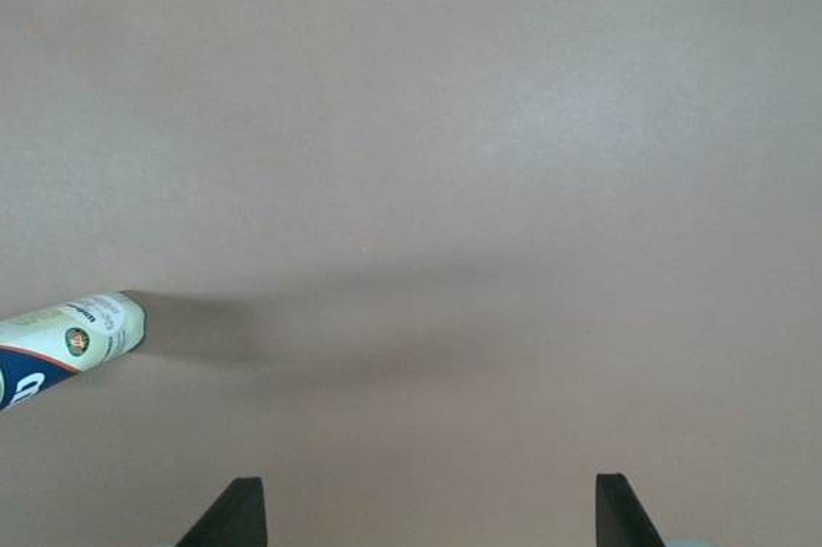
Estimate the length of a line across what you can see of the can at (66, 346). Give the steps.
Physical span ~ 6.8 cm
Edge pixels: (51, 308), (77, 373)
Apparent span = sqrt((77 - 51)**2 + (373 - 308)**2) = 70 px
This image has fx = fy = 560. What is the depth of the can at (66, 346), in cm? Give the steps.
Depth = focal length * physical span / apparent span = 560 * 6.8 / 70 = 54.4 cm
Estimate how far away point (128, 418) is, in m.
0.671
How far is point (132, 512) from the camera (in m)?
0.693
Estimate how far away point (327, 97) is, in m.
0.598
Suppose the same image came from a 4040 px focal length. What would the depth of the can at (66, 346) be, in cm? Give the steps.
Depth = focal length * physical span / apparent span = 4040 * 6.8 / 70 = 392.5 cm
